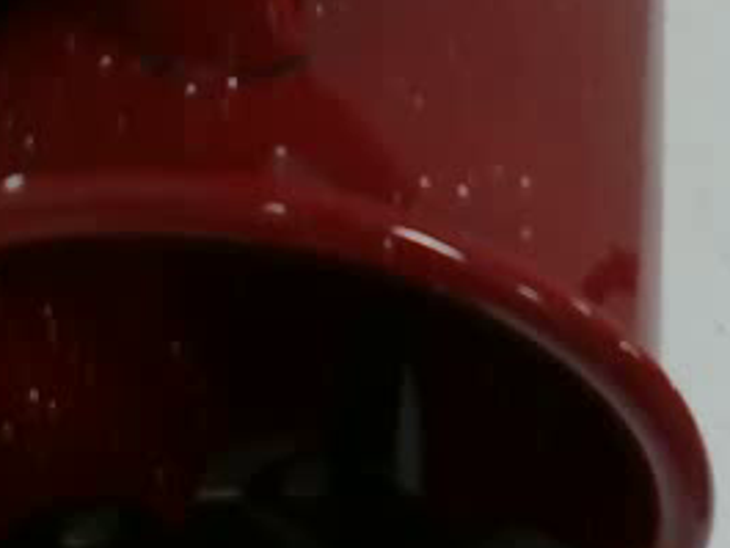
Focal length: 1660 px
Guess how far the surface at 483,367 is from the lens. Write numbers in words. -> Two hundred sixteen millimetres.
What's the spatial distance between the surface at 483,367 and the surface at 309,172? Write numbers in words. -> Seventy-three millimetres.
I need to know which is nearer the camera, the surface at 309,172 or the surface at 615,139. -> The surface at 309,172.
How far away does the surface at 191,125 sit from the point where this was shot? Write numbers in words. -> One hundred fifty millimetres.
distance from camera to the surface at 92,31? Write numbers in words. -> One hundred sixty-one millimetres.
